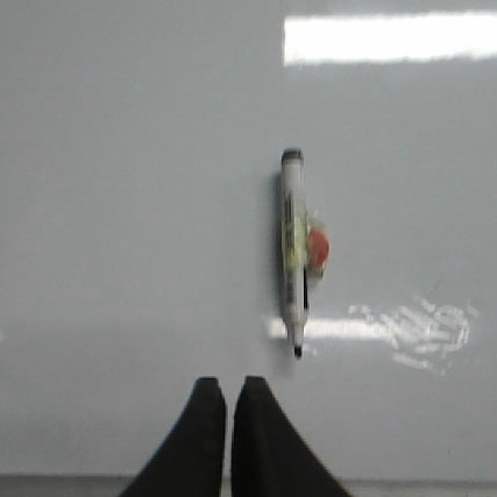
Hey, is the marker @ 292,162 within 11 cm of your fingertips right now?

No.

